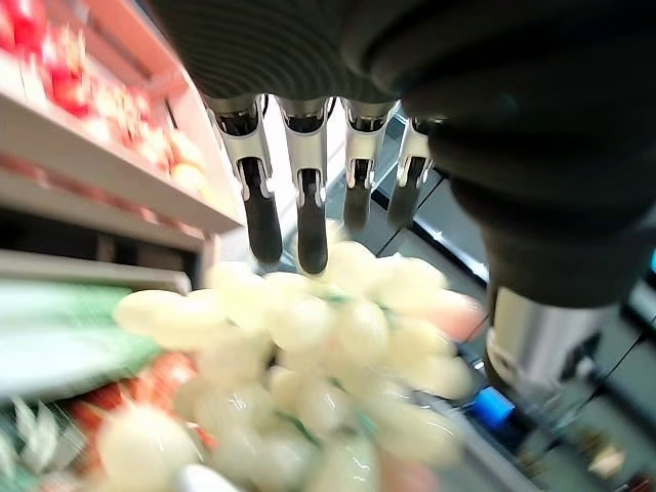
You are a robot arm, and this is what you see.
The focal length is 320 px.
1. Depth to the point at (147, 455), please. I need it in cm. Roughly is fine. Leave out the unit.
10
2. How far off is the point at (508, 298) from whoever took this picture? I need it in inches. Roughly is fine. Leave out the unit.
4
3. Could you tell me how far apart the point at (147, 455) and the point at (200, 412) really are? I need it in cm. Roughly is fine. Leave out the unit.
2
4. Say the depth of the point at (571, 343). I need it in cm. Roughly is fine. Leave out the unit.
9
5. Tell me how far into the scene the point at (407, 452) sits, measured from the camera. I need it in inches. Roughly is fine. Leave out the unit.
4
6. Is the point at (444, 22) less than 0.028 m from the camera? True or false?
false
